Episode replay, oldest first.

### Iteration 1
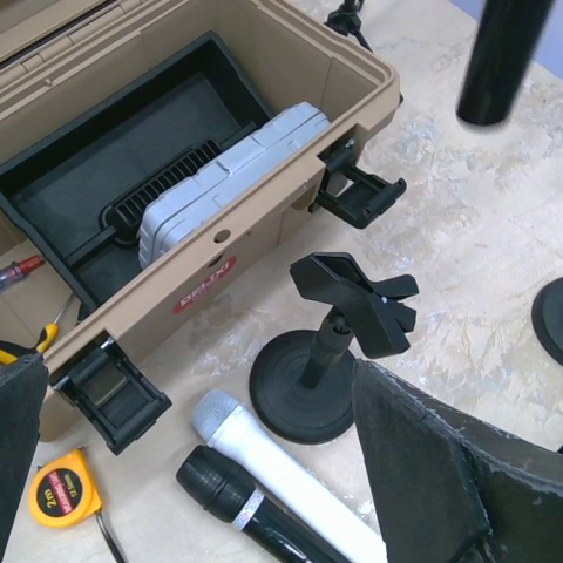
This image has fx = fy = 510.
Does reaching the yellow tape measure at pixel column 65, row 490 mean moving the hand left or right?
left

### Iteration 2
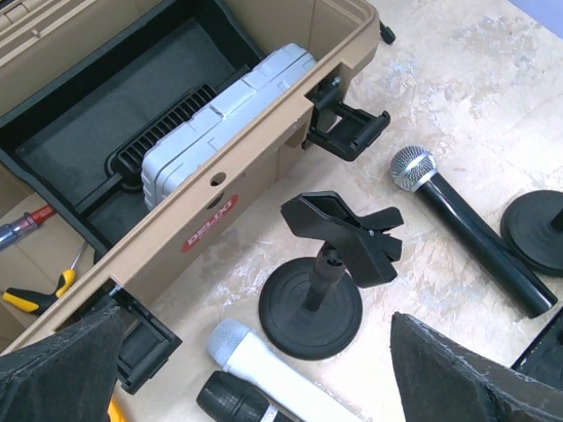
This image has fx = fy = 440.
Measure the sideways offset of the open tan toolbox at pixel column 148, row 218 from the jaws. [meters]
0.086 left
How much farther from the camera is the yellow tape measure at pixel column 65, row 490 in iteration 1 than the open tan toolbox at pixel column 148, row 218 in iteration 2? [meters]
0.116
